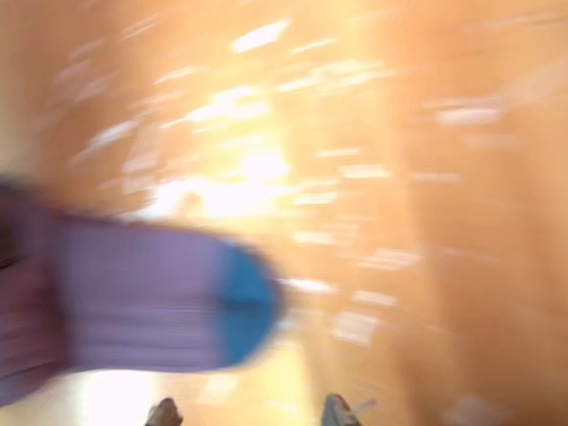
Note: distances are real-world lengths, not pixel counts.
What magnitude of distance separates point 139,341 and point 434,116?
0.224 metres

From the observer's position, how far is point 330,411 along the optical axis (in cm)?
8.6

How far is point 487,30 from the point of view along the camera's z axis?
0.237 meters

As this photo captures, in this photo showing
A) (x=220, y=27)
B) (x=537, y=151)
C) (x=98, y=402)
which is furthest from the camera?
(x=537, y=151)

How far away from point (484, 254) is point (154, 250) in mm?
205

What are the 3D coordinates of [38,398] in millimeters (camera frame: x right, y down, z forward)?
(-141, 100, 173)

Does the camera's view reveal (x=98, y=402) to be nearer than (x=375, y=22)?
Yes

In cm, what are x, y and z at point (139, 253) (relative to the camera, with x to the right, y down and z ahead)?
(-8.4, 2.2, 18.5)

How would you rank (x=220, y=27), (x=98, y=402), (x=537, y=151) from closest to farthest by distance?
(x=98, y=402)
(x=220, y=27)
(x=537, y=151)

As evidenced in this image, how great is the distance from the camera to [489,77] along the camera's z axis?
0.234m

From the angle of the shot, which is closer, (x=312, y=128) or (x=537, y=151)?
(x=312, y=128)

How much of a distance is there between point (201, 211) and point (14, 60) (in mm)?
140

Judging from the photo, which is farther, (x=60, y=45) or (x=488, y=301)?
(x=488, y=301)

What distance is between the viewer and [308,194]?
0.208 metres

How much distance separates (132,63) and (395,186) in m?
0.178

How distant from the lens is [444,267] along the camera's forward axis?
218mm

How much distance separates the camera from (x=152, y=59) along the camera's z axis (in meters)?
0.200

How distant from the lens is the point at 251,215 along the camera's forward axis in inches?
7.93

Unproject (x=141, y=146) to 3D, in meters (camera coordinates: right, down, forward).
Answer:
(-0.087, -0.037, 0.195)

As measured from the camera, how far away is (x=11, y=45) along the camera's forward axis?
18.8 cm

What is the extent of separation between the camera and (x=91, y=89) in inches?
7.60

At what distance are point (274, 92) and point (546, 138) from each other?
181 millimetres

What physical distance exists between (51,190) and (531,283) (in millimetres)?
302
